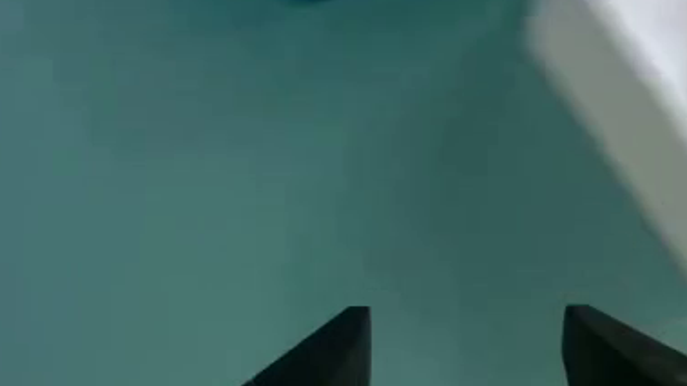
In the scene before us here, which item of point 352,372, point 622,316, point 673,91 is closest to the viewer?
point 352,372

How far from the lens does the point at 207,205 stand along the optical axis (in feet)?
0.911

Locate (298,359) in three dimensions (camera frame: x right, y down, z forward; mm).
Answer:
(-6, 23, 82)

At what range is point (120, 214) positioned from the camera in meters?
0.278

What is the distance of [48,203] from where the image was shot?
28.0 cm

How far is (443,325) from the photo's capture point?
26.9 cm

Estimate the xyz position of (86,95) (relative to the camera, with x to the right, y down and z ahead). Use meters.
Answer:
(-0.112, -0.043, 0.284)

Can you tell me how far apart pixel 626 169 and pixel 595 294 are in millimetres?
61

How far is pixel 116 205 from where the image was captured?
279mm

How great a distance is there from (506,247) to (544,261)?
2.0 centimetres

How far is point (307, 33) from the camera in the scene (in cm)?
28.4

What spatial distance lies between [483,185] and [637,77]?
3.49 inches

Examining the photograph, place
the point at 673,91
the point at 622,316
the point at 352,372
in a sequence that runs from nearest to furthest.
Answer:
the point at 352,372 < the point at 673,91 < the point at 622,316

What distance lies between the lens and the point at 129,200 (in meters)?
0.279

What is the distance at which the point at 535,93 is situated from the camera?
27.7 cm

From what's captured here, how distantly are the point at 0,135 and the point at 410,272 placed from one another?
7.47 inches

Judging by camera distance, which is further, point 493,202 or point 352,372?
point 493,202

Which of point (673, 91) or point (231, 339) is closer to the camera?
point (673, 91)

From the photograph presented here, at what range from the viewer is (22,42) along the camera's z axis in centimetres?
28.7

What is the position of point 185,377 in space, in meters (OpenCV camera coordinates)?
(-0.069, 0.083, 0.270)

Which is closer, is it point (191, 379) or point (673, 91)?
point (673, 91)

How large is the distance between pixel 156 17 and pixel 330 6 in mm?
78

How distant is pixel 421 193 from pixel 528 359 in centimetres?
9.3
